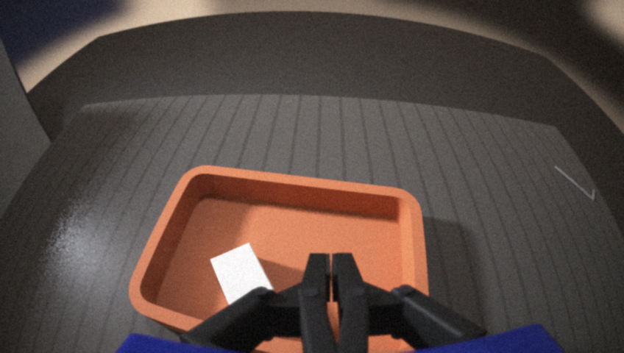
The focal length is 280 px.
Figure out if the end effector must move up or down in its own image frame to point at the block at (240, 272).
Down.

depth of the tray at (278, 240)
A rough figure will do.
176 mm.

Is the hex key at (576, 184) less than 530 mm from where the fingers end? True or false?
True.

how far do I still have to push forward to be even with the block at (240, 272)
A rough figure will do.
25 mm.

